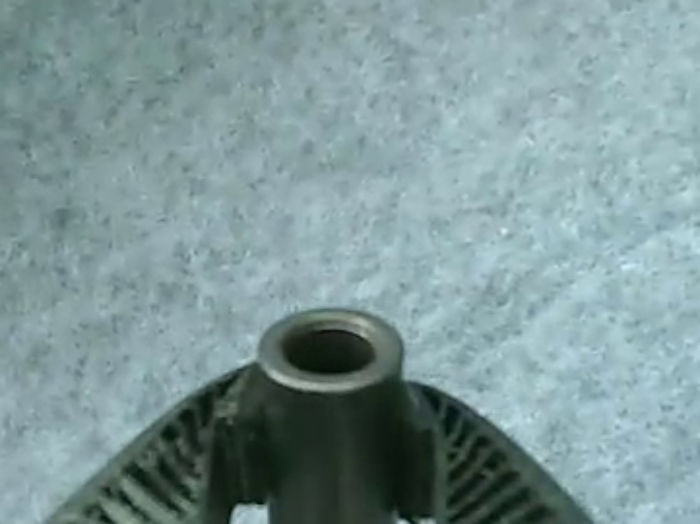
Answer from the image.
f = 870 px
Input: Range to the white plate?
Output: I don't see any white plate in this image.
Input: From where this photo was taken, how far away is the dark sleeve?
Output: The z-distance from the camera to the dark sleeve is 4.2 inches.
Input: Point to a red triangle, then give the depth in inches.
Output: I can't spot any red triangle.
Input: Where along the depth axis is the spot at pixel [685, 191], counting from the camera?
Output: The camera is separated from the spot at pixel [685, 191] by 7.1 inches.
